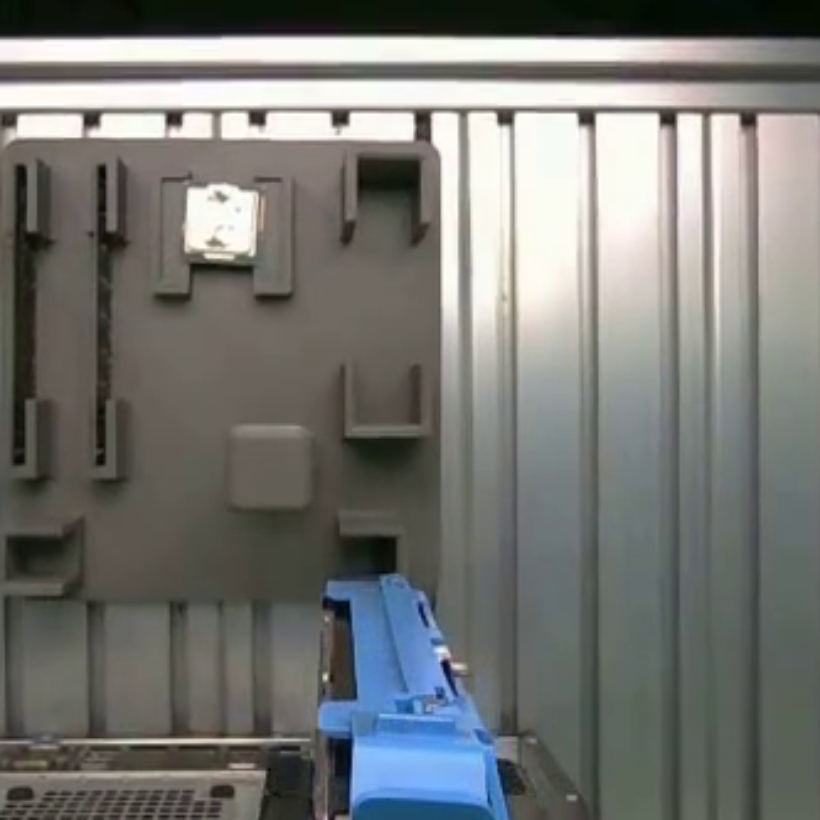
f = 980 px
breadth of the grey fixture plate located at (215, 365) ... 19 centimetres
range to the grey fixture plate located at (215, 365) ... 46 centimetres
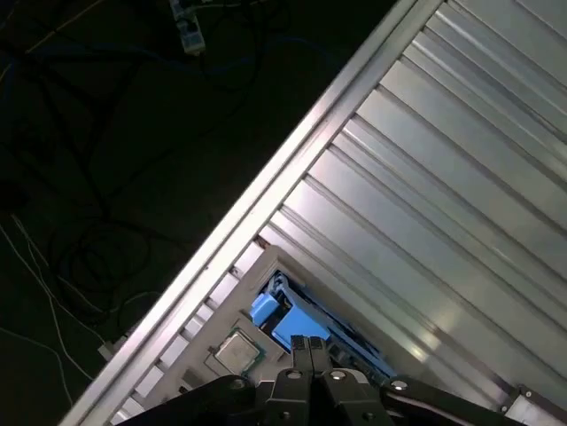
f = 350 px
breadth of the square chip located at (237, 350) ... 4 centimetres
range to the square chip located at (237, 350) ... 33 centimetres
